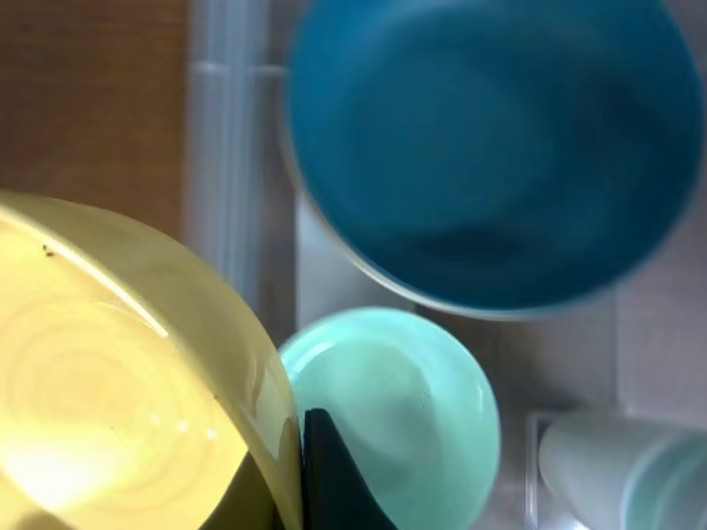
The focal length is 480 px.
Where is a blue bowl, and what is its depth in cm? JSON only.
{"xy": [497, 117], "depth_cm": 28.4}
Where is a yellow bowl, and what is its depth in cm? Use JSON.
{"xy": [61, 392], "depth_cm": 12.3}
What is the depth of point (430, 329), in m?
0.245
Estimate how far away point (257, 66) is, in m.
0.303
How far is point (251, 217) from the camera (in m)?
0.295
